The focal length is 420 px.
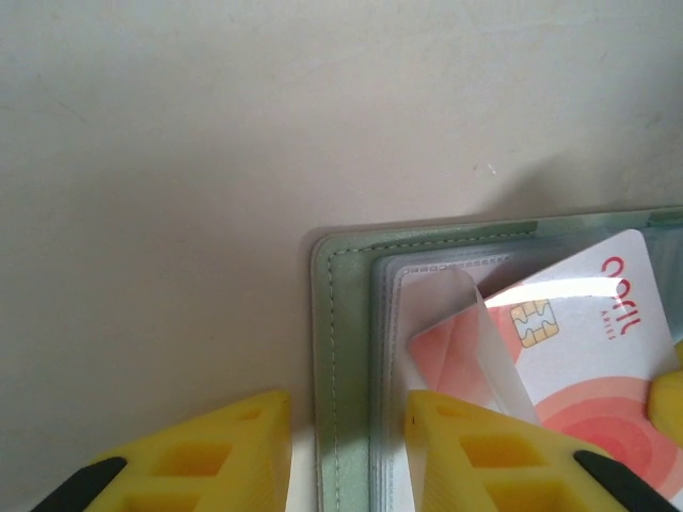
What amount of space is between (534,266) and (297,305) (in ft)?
0.182

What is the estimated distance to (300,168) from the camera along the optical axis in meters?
0.081

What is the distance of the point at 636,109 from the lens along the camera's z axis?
112 millimetres

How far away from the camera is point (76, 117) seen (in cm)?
6.5

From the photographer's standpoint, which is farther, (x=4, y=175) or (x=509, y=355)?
(x=509, y=355)

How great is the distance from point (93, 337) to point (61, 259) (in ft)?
0.049

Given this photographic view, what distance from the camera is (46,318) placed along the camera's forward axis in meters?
0.070

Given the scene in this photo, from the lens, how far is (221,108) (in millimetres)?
73

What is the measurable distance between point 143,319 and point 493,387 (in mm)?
75

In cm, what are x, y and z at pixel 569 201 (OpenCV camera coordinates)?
(6.0, -1.4, 11.0)

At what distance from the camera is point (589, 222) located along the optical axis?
112 mm

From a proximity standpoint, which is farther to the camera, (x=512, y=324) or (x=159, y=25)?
(x=512, y=324)

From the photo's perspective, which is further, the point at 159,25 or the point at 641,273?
the point at 641,273

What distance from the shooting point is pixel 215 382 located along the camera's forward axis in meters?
0.085

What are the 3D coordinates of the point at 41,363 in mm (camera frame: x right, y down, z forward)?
(-52, 19, 71)

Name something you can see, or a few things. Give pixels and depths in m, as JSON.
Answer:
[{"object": "card holder", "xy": [347, 352], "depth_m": 0.092}]

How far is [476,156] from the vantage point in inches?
3.76
